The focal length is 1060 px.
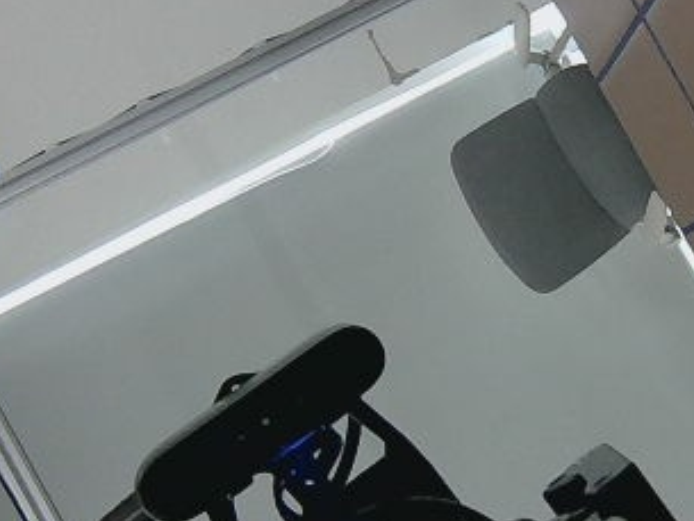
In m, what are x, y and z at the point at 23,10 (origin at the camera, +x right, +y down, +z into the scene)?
(-0.829, -0.644, 2.954)

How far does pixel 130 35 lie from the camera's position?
2.937m

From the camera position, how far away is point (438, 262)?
2716 mm

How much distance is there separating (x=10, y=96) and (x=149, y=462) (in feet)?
9.140

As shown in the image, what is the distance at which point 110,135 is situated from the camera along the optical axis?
1.572 m

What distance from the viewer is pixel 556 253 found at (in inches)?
93.89

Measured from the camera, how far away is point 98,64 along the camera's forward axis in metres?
2.934

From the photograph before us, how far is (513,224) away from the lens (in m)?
2.411

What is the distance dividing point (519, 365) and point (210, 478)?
2.410m

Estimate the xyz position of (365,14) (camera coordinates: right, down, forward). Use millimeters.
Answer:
(29, -351, 1564)

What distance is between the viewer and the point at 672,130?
1.275 meters

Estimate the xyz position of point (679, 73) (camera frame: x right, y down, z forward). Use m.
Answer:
(0.374, -0.212, 1.180)

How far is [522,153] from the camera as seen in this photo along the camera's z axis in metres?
2.426

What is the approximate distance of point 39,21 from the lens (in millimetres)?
2950

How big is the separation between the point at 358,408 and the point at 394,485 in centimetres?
2.8

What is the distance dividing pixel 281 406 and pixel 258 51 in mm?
1299
